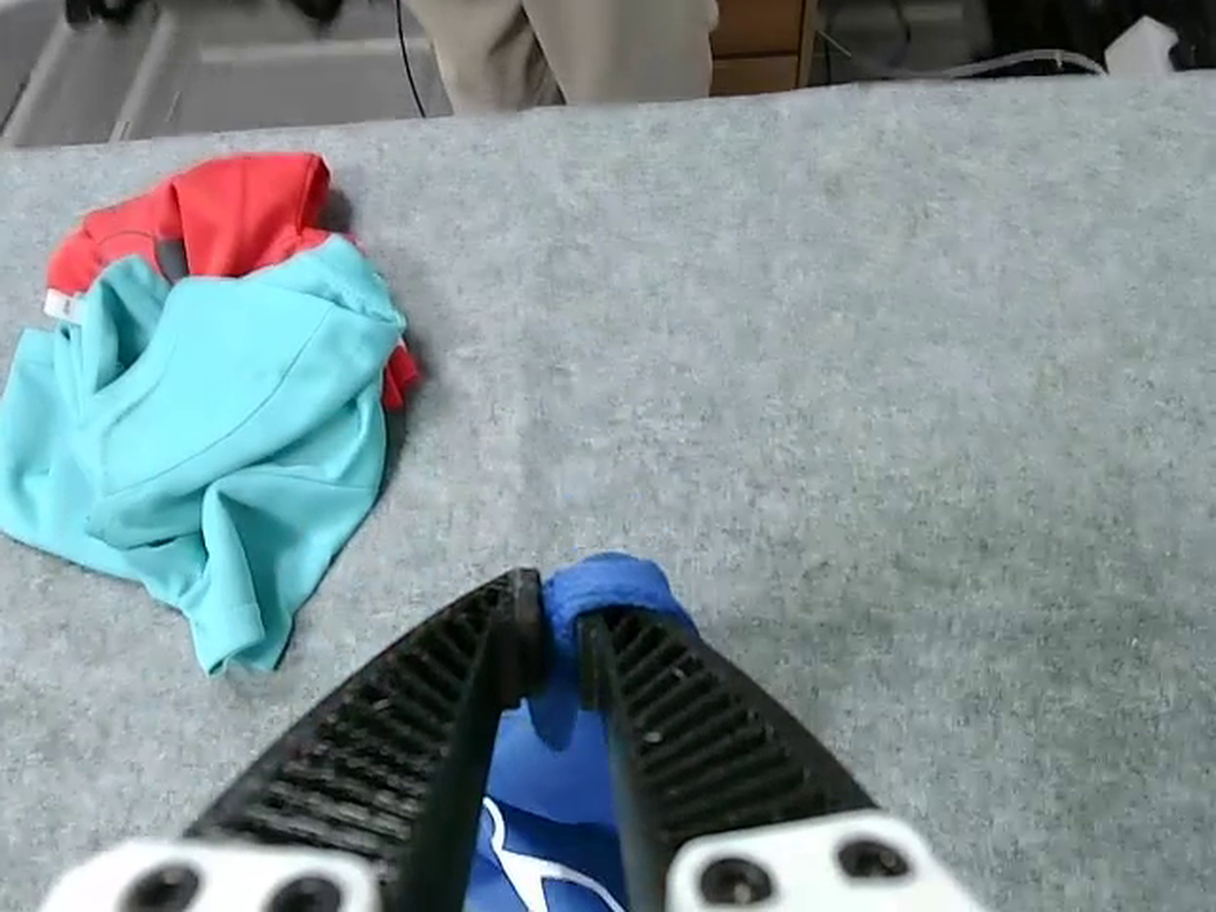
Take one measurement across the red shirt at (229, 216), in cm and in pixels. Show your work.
True span ≈ 13.6 cm
Edges: (73, 234), (322, 206)
Apparent span = √((322 - 73)² + (234 - 206)²) = 251 px
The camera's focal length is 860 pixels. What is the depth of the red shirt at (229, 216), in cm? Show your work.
Distance = focal length × true span / apparent span = 860 × 13.6 / 251 = 46.6 cm
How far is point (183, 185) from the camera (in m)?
0.436
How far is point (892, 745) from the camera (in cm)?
33.9
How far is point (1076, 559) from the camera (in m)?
0.357
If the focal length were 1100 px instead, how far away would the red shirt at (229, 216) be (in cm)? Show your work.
Distance = focal length × true span / apparent span = 1100 × 13.6 / 251 = 59.6 cm
